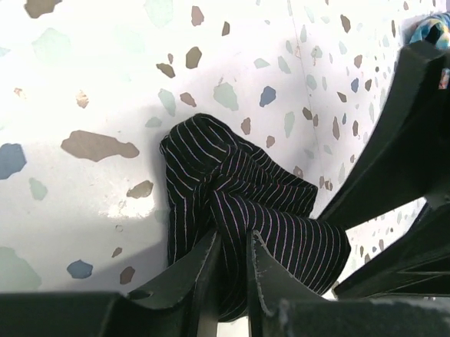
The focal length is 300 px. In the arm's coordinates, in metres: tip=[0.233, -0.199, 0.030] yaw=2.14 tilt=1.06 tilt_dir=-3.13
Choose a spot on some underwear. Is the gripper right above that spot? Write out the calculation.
Underwear: pixel (231, 189)
Going straight down, the gripper lands at: (202, 229)
Offset right in the image ≈ 0.003 m
Offset up in the image ≈ 0.023 m
Image right, in the arm's axes = (cos(yaw), sin(yaw)) = (cos(2.14), sin(2.14)) = (-0.539, 0.842)
Image up, in the arm's axes = (-sin(yaw), cos(yaw)) = (-0.842, -0.539)
Move = offset right · image right + offset up · image up = 0.003 · (-0.539, 0.842) + 0.023 · (-0.842, -0.539) = (-0.021, -0.010) m
New position = tip + move = (0.233, -0.199) + (-0.021, -0.010) = (0.212, -0.209) m
Length of the move = √((-0.021)² + (-0.010)²) = 0.023 m
Lined up (within 0.02 m)? 0.023 ≥ 0.02, so no
